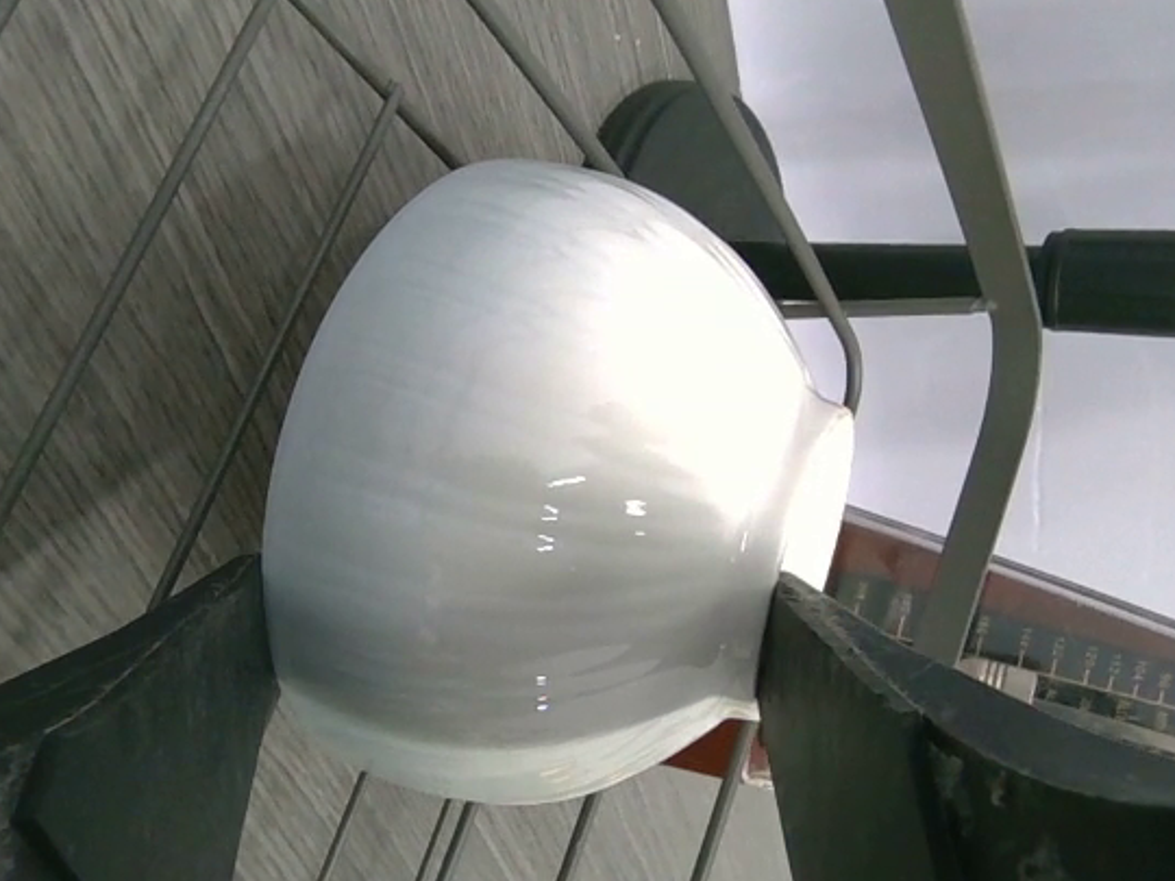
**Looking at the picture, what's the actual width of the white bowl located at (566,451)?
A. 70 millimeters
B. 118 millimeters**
A.

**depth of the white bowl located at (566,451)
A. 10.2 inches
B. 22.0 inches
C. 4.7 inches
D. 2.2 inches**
C.

